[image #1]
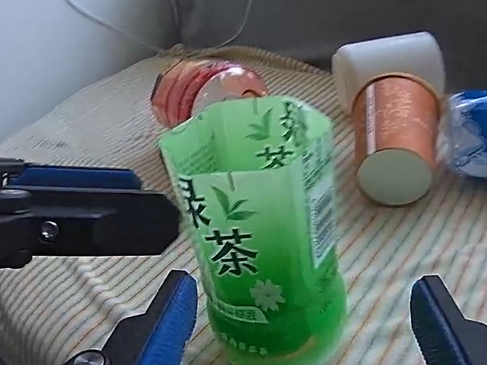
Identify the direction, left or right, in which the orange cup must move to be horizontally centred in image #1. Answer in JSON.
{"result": "left"}
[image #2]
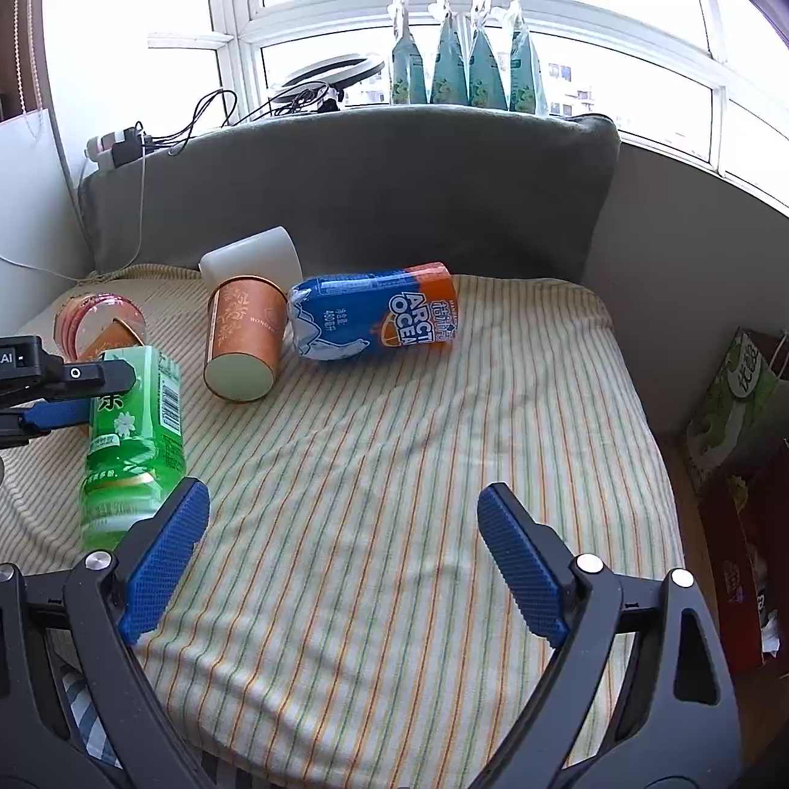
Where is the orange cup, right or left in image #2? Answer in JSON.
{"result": "left"}
